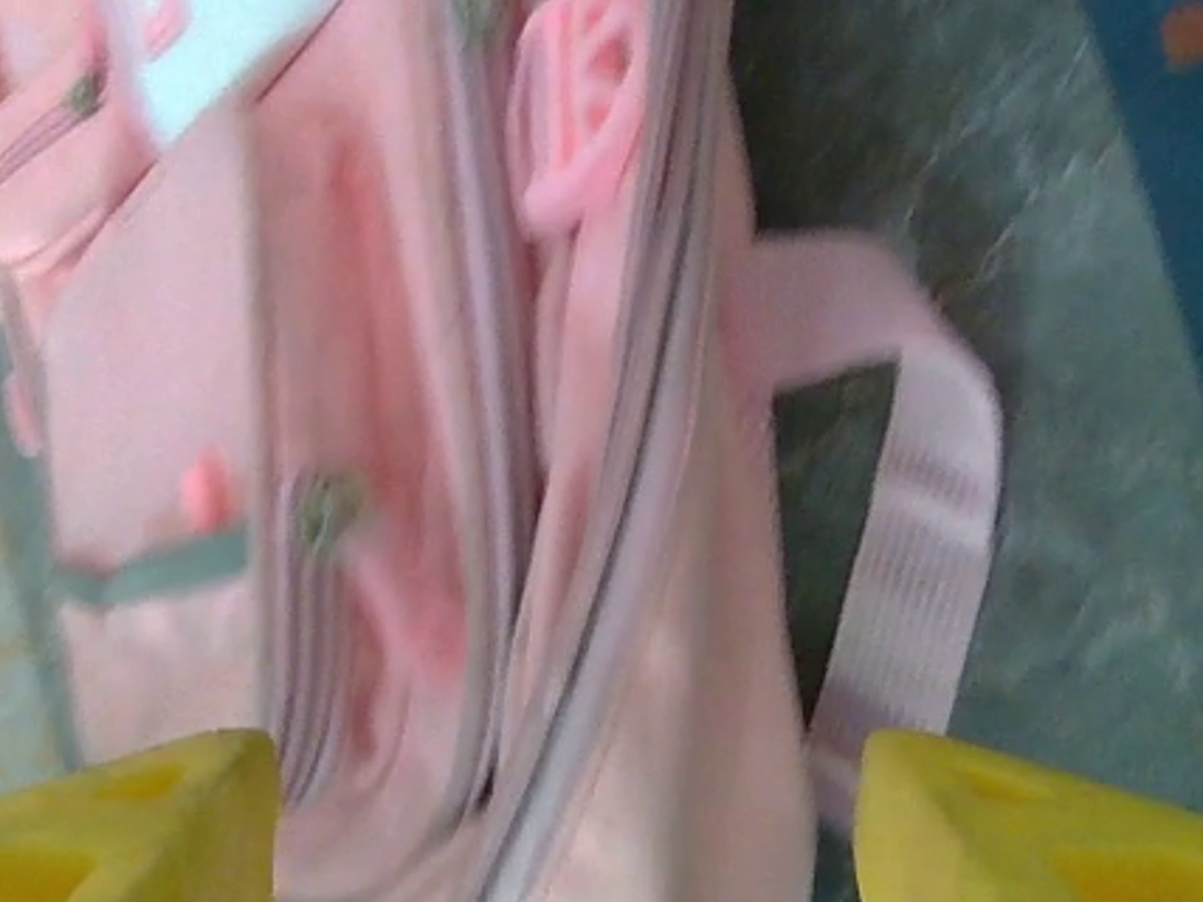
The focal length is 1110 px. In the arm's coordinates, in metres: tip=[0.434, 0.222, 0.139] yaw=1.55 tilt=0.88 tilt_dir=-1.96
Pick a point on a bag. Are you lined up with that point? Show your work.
Bag: pixel (401, 322)
Where the gripper would land if it went straight down: (1146, 501)
Error right in the picture ≈ -0.095 m
Error up in the picture ≈ 0.026 m
Picture right, in the arm's axes = (cos(yaw), sin(yaw)) = (cos(1.55), sin(1.55)) = (0.021, 1.000)
Picture up, in the arm's axes = (-sin(yaw), cos(yaw)) = (-1.000, 0.021)
Move = error right · picture right + error up · picture up = -0.095 · (0.021, 1.000) + 0.026 · (-1.000, 0.021) = (-0.028, -0.094) m
New position = tip + move = (0.434, 0.222) + (-0.028, -0.094) = (0.406, 0.128) m
Distance to move = √((-0.028)² + (-0.094)²) = 0.098 m
Lined up (within 0.02 m)? 0.098 ≥ 0.02, so no
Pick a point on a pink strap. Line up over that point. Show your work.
Pink strap: pixel (826, 305)
Where the gripper would land if it went straight down: (1146, 501)
Error right in the picture ≈ -0.035 m
Error up in the picture ≈ 0.031 m
Picture right, in the arm's axes = (cos(yaw), sin(yaw)) = (cos(1.55), sin(1.55)) = (0.021, 1.000)
Picture up, in the arm's axes = (-sin(yaw), cos(yaw)) = (-1.000, 0.021)
Move = error right · picture right + error up · picture up = -0.035 · (0.021, 1.000) + 0.031 · (-1.000, 0.021) = (-0.032, -0.034) m
New position = tip + move = (0.434, 0.222) + (-0.032, -0.034) = (0.402, 0.188) m
Distance to move = √((-0.032)² + (-0.034)²) = 0.047 m
Lined up to begin with (within 0.02 m)? 0.047 ≥ 0.02, so no
